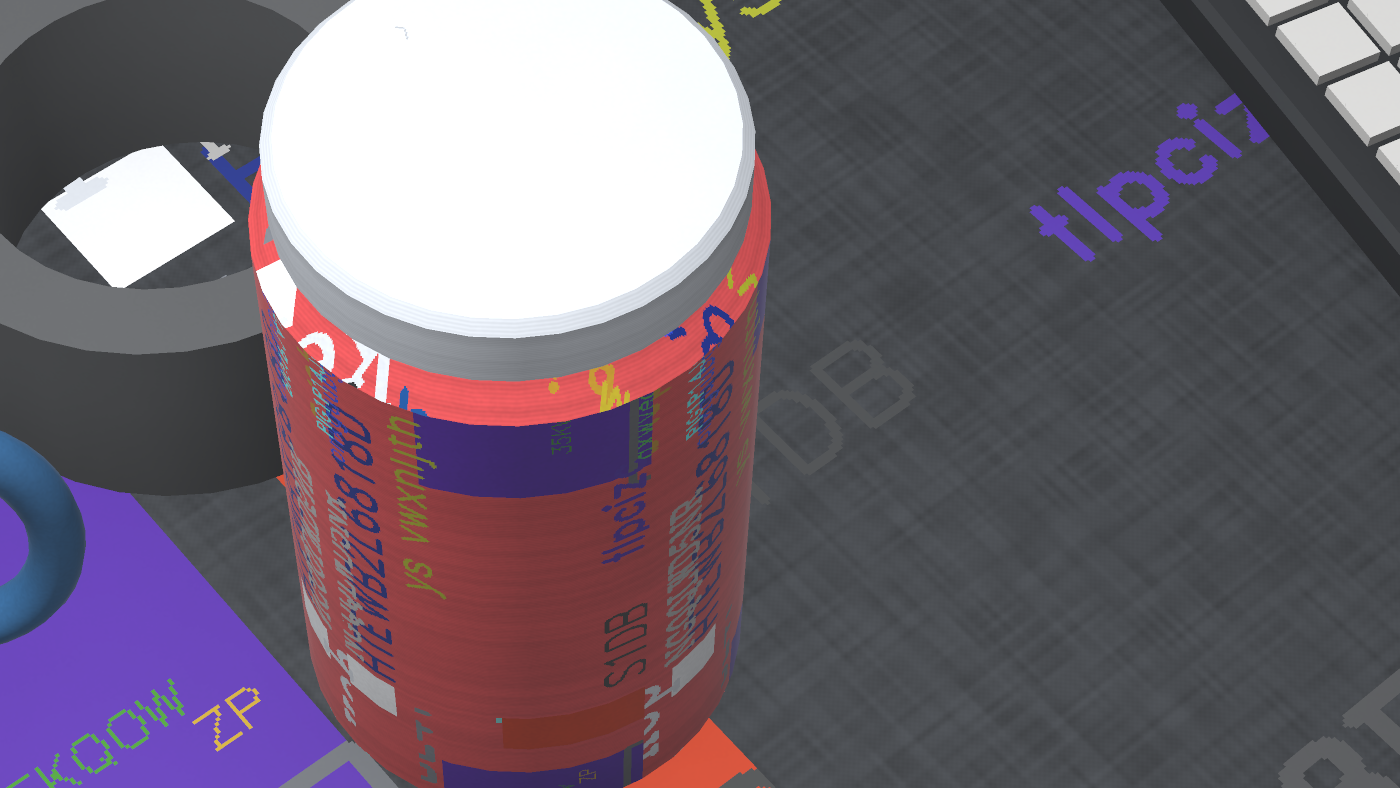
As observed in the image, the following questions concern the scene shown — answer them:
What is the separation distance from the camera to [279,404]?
0.502 m

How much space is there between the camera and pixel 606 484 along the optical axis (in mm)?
482

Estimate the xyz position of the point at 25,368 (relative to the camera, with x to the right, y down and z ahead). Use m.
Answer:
(-0.128, -0.005, 0.583)

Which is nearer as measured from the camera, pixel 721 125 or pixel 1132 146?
pixel 721 125

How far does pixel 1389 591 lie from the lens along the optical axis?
605mm

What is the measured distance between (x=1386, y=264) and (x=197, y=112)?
9.97 inches

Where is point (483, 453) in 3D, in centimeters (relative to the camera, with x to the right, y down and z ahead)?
(-3.3, 0.9, 47.0)

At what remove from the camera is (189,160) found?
65.9 centimetres

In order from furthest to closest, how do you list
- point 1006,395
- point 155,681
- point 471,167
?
point 1006,395, point 155,681, point 471,167

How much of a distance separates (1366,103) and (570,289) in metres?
0.263

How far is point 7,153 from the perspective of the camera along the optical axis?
627 millimetres

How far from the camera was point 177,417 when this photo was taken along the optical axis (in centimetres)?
58.8

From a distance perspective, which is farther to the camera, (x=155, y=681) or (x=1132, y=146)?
(x=1132, y=146)

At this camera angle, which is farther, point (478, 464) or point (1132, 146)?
point (1132, 146)

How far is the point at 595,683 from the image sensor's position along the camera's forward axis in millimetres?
533

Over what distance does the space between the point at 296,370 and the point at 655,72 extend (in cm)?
7.3

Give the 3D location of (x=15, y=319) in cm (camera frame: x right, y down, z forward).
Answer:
(-12.8, -1.4, 57.5)

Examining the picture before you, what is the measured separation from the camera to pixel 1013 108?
26.55 inches

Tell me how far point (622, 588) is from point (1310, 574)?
165 millimetres

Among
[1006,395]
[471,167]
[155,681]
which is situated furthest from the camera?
[1006,395]

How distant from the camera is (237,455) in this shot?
0.603 metres

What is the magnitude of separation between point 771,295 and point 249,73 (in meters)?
0.118

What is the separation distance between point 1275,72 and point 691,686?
20.5cm
